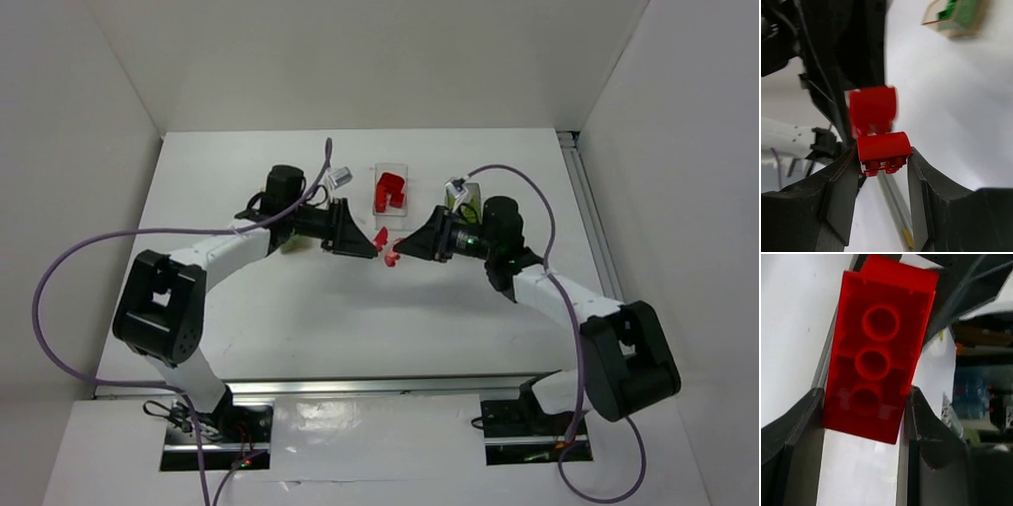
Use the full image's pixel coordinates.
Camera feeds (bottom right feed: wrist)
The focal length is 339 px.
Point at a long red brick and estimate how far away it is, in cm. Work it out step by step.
Location: (881, 353)
Endpoints: (833, 337), (918, 358)
Apparent size = √((918 − 833)² + (358 − 337)²) = 88 px
Real size ≈ 3.1 cm
Depth = focal length × real size / apparent size = 339 × 3.1 / 88 = 11.9 cm
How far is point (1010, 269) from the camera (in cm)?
18.5
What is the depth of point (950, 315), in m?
0.171
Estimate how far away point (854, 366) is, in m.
0.125
